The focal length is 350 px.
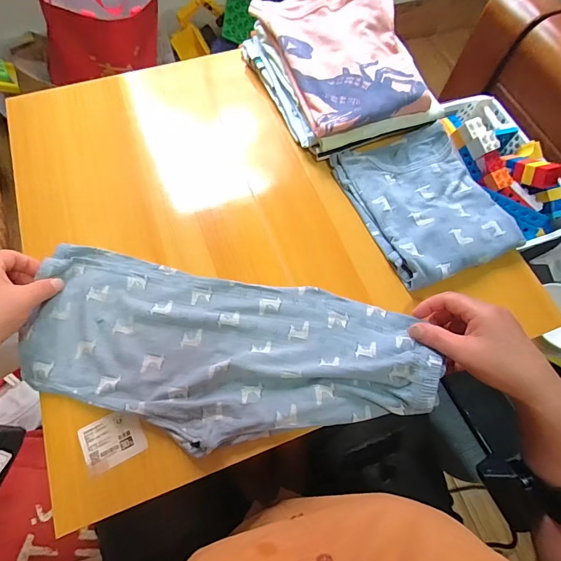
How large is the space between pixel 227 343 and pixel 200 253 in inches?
4.85

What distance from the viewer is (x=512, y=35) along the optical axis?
69.0 centimetres

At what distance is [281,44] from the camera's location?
51.3 cm

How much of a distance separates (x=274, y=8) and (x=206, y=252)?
0.405 metres

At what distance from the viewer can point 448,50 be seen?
1251mm

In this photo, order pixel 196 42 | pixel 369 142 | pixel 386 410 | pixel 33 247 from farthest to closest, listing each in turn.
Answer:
1. pixel 196 42
2. pixel 369 142
3. pixel 33 247
4. pixel 386 410

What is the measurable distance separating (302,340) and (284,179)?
229 millimetres

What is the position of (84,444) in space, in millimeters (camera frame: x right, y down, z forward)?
(-197, 165, 357)

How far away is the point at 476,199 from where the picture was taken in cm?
47.7

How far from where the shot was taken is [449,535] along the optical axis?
0.261m

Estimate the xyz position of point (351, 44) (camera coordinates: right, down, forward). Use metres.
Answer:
(0.101, -0.336, 0.505)

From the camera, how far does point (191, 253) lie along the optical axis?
447 millimetres

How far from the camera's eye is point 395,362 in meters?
0.362

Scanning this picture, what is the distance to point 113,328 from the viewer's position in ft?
1.313

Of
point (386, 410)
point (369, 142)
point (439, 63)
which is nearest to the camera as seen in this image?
point (386, 410)

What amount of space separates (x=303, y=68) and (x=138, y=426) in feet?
1.656

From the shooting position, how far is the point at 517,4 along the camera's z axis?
2.210 ft

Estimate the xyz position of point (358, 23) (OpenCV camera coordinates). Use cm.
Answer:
(11.4, -37.5, 51.6)

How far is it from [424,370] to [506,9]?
75.9 centimetres

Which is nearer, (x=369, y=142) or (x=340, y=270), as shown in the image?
(x=340, y=270)

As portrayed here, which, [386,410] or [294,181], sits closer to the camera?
[386,410]

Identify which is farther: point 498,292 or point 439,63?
point 439,63

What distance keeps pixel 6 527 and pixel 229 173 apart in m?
0.576
